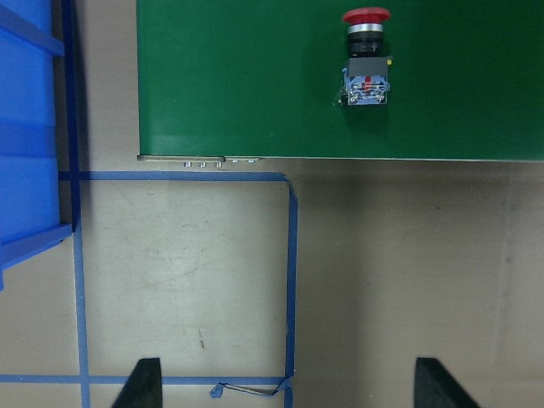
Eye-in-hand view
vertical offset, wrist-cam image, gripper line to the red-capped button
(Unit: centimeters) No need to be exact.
up 20 centimeters
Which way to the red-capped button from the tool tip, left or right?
right
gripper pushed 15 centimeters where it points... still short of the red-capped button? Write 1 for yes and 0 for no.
1
